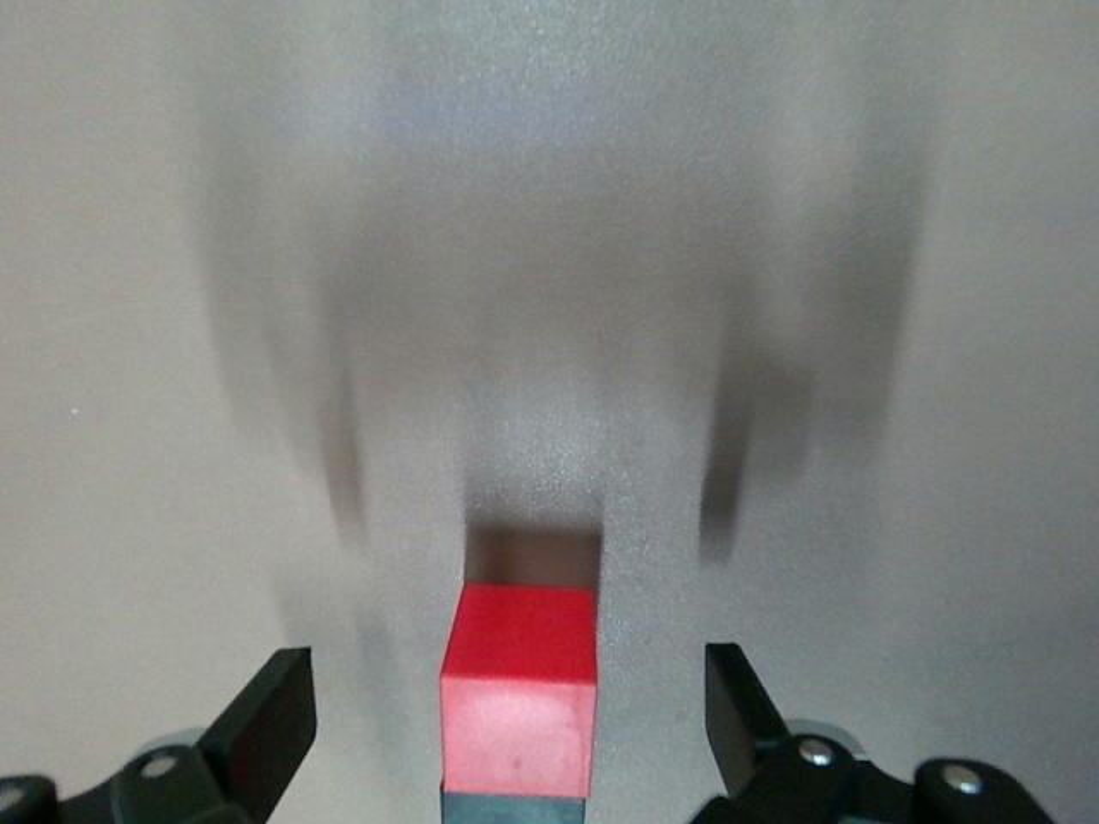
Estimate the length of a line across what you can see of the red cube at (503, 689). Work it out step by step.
Physical size ~ 3.3 cm
Edges: (442, 687), (594, 694)
Size in the image = sqrt((594 - 442)**2 + (694 - 687)**2) = 152 px
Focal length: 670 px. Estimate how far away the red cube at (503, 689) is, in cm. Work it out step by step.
Distance from the camera = focal length * physical size / size in the image = 670 * 3.3 / 152 = 14.5 cm
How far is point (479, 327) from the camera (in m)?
0.151
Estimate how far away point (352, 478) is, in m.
0.167
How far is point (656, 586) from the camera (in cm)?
17.4
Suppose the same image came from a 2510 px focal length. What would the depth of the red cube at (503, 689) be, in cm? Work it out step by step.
Distance from the camera = focal length * physical size / size in the image = 2510 * 3.3 / 152 = 54.5 cm
